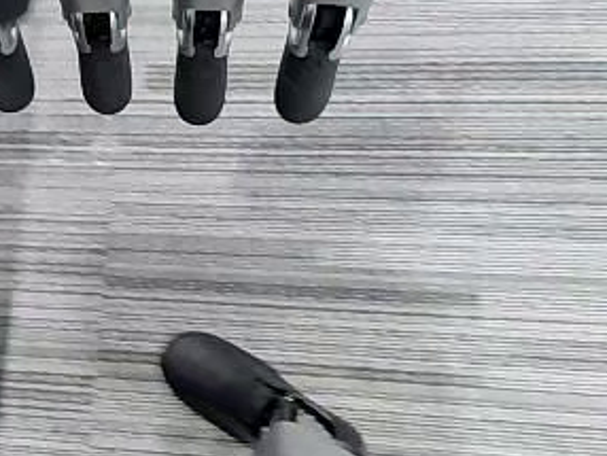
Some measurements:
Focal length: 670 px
Of the pair the spot at column 451, row 107 and the spot at column 92, row 344, the one farther out is the spot at column 451, row 107.
Seen from the camera, the spot at column 501, row 370 lies at a depth of 63 cm.
Measured in 3D, the distance from the spot at column 442, row 321 to the spot at column 92, row 344 is 32 cm.
The depth of the spot at column 603, row 291 is 65 cm.
The distance from the camera to the spot at column 215, row 204 is 63 cm.
The range from the camera to the spot at column 128, row 319 is 60 cm.
